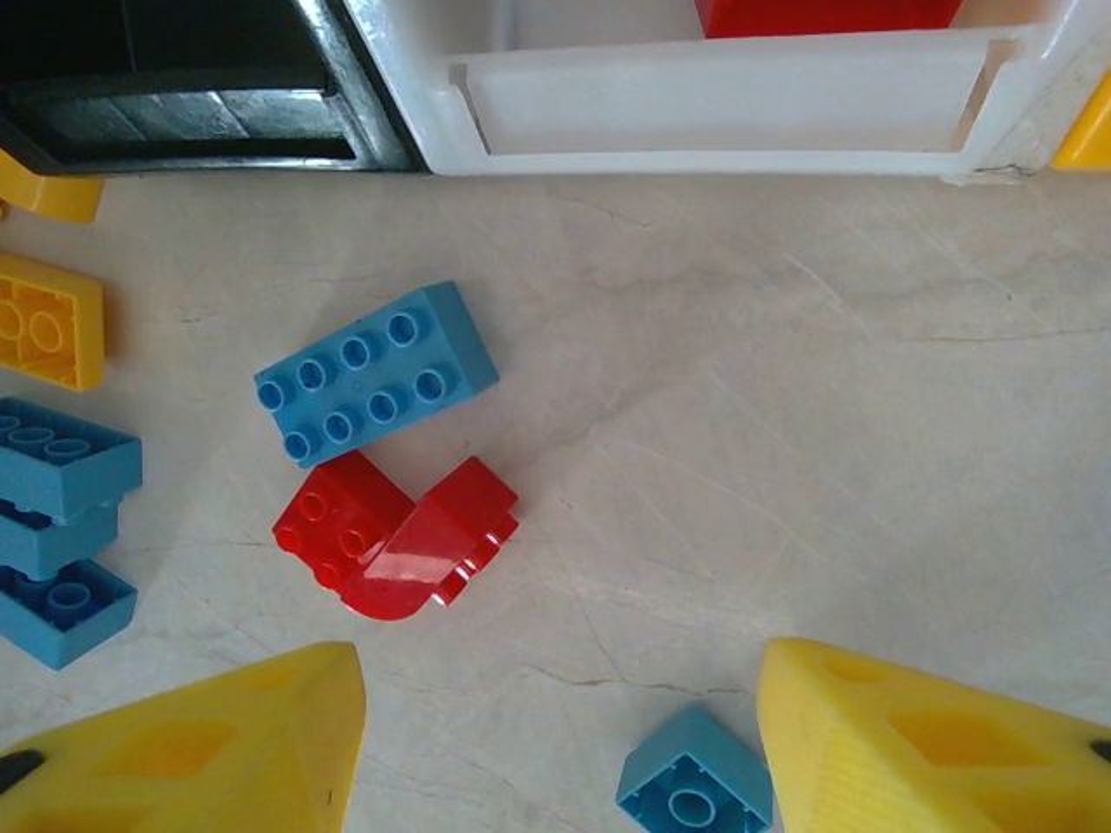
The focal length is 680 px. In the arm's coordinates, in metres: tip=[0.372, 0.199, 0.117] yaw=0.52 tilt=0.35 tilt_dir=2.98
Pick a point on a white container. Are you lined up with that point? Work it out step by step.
White container: pixel (504, 85)
Spot straight below the gripper: (656, 459)
Gap right in the image ≈ -0.025 m
Gap up in the image ≈ 0.088 m
Image right, in the arm's axes = (cos(yaw), sin(yaw)) = (cos(0.52), sin(0.52)) = (0.868, 0.497)
Image up, in the arm's axes = (-sin(yaw), cos(yaw)) = (-0.497, 0.868)
Move = gap right × image right + gap up × image up = -0.025 × (0.868, 0.497) + 0.088 × (-0.497, 0.868) = (-0.065, 0.064) m
Goal = tip + move = (0.372, 0.199) + (-0.065, 0.064) = (0.307, 0.263) m
Distance to move = √((-0.065)² + 0.064²) = 0.091 m
Lined up (within 0.02 m)? 0.091 ≥ 0.02, so no
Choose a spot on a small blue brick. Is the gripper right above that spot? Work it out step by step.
Small blue brick: pixel (66, 467)
Spot straight below the gripper: (656, 459)
Gap right in the image ≈ -0.185 m
Gap up in the image ≈ -0.008 m
Image right, in the arm's axes = (cos(yaw), sin(yaw)) = (cos(0.52), sin(0.52)) = (0.868, 0.497)
Image up, in the arm's axes = (-sin(yaw), cos(yaw)) = (-0.497, 0.868)
Move = gap right × image right + gap up × image up = -0.185 × (0.868, 0.497) + (-0.008) × (-0.497, 0.868) = (-0.157, -0.099) m
Goal = tip + move = (0.372, 0.199) + (-0.157, -0.099) = (0.215, 0.100) m
Distance to move = √((-0.157)² + (-0.099)²) = 0.186 m
Lined up (within 0.02 m)? 0.186 ≥ 0.02, so no
